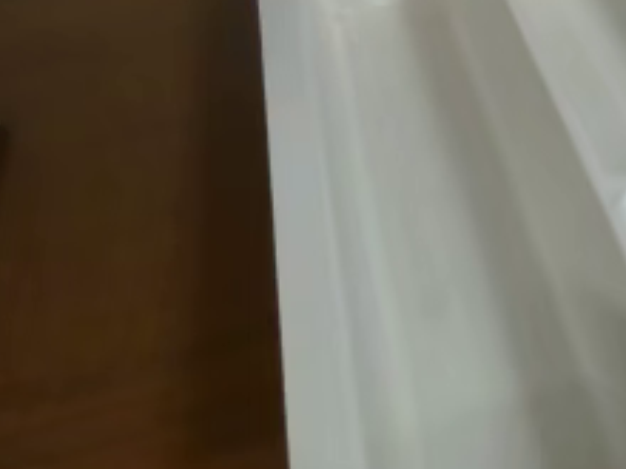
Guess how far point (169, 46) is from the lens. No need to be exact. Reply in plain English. The depth of point (169, 46) is 17 inches.
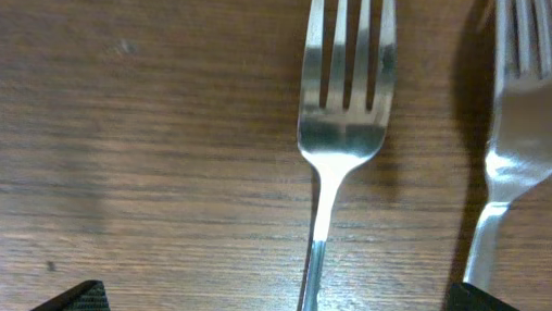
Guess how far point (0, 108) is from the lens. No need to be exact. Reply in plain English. The depth of point (0, 108) is 4 inches.
